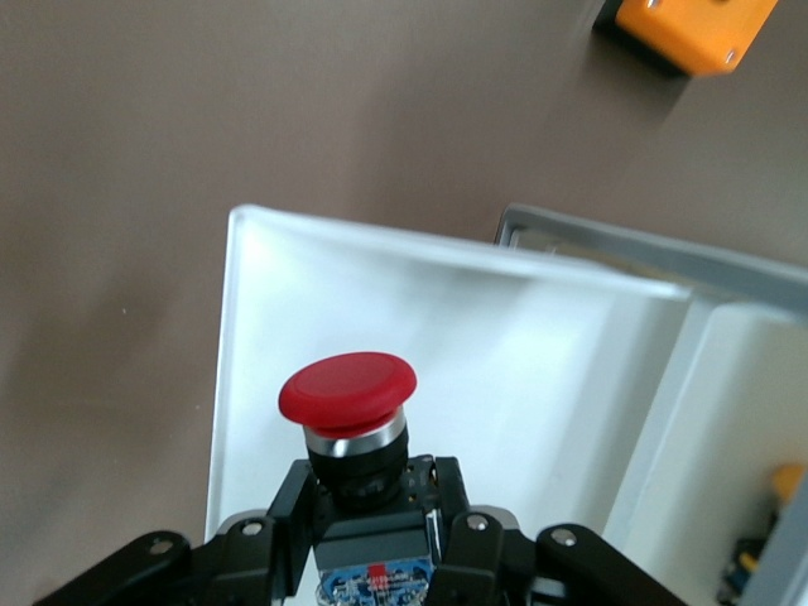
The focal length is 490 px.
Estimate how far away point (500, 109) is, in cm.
35.9
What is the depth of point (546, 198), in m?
0.386
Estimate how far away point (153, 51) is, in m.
0.317
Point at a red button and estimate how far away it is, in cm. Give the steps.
Pixel: (344, 397)
Opposite edges: (283, 414), (414, 376)
Apparent size = sqrt((414 - 283)^2 + (414 - 376)^2) = 136 px
Physical size: about 4.0 cm
Distance = focal length * physical size / apparent size = 490 * 4.0 / 136 = 14.4 cm
